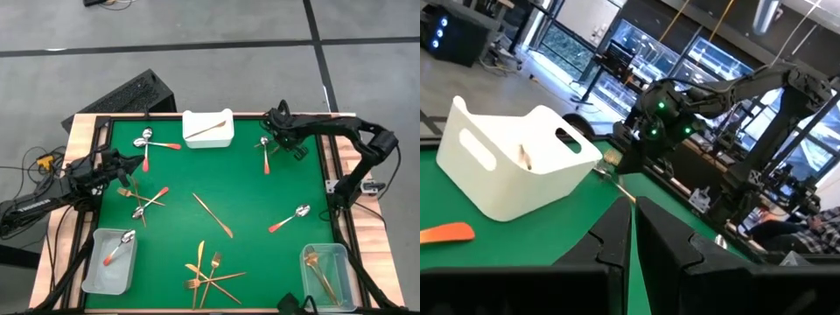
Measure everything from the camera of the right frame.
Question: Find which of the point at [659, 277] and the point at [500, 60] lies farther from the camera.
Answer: the point at [500, 60]

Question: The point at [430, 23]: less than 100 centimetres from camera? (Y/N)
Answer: N

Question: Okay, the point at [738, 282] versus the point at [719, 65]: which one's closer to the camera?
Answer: the point at [738, 282]

